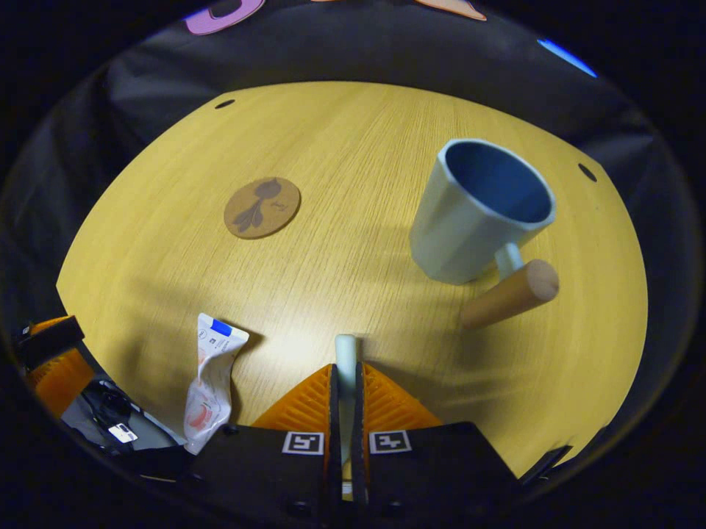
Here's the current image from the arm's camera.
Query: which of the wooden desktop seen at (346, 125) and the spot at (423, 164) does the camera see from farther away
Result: The wooden desktop seen at (346, 125).
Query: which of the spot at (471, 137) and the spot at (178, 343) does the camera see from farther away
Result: The spot at (471, 137).
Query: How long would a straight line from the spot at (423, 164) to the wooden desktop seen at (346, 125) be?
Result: 13.6 cm.
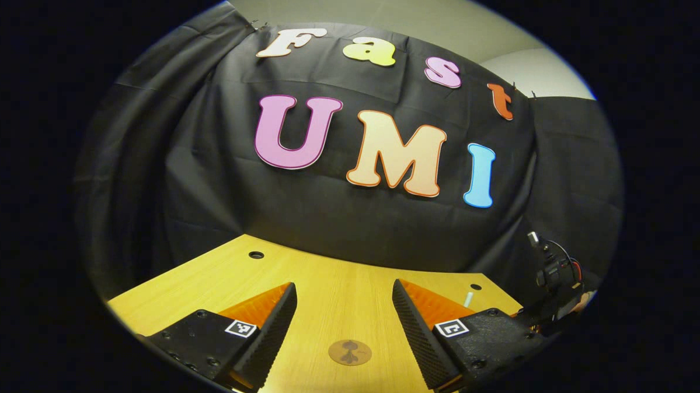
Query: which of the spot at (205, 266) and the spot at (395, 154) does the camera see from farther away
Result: The spot at (395, 154).
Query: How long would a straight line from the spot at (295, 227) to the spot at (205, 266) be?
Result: 36.5 cm.
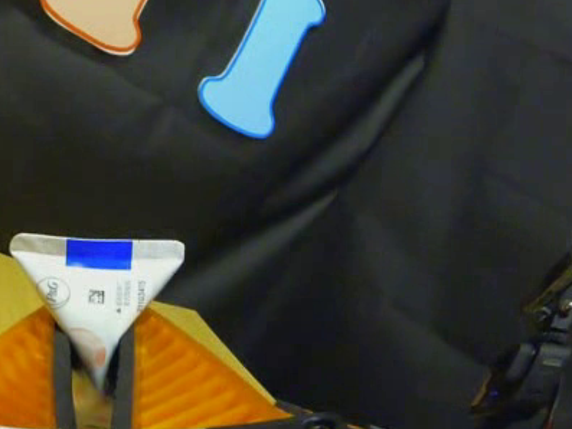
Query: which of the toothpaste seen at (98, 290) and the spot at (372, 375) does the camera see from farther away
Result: The spot at (372, 375).
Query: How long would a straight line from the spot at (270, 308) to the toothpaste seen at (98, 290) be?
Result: 84.1 cm.
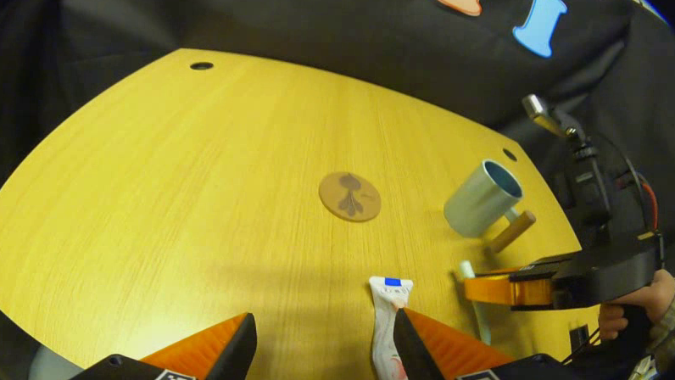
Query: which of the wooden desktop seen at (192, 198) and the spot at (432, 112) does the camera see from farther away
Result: The spot at (432, 112).
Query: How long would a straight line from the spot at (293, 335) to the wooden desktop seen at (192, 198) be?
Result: 19.1 cm.
